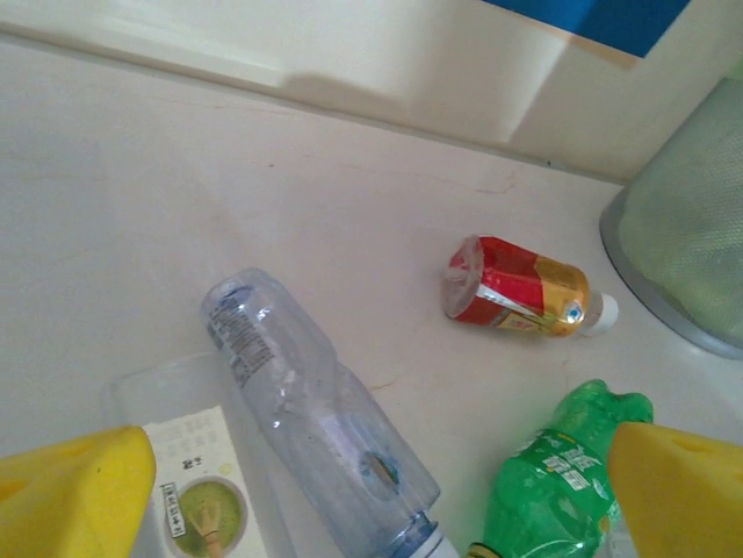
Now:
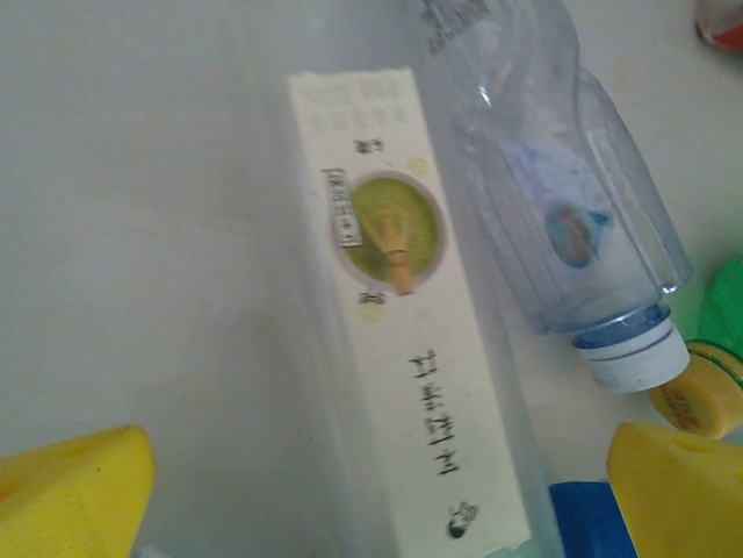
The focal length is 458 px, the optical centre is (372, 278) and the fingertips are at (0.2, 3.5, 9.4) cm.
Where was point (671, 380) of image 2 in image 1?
out of view
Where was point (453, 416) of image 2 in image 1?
out of view
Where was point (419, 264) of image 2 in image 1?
[228, 538]
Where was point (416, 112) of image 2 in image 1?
[223, 432]
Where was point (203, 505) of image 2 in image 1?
out of view
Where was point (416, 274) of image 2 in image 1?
[225, 547]
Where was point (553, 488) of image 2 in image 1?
out of view
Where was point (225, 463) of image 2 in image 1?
out of view
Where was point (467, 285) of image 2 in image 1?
[265, 545]
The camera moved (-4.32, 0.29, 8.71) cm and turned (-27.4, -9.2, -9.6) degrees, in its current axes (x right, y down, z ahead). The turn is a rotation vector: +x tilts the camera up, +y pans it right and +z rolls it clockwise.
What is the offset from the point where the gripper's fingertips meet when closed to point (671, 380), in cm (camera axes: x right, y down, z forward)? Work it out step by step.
In image 1: out of view, so can't triangulate
Depth: about 16.1 cm
Right of the camera: about 10.7 cm
Down from the camera: about 3.6 cm
Offset = (right, down, depth) - fingertips = (10.7, 3.6, 16.1) - (0.2, 3.5, 9.4) = (10.5, 0.1, 6.7) cm
Between the fingers? no
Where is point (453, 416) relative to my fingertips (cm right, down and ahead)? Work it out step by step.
In image 1: out of view, so can't triangulate
Depth: about 11.0 cm
Right of the camera = (x - centre x) * depth / focal length = (453 - 372) * 11.0 / 458 = 1.9 cm
Down from the camera = (y - centre y) * depth / focal length = (416 - 278) * 11.0 / 458 = 3.3 cm
Offset = (right, down, depth) - fingertips = (1.9, 3.3, 11.0) - (0.2, 3.5, 9.4) = (1.7, -0.2, 1.6) cm
Between the fingers? no
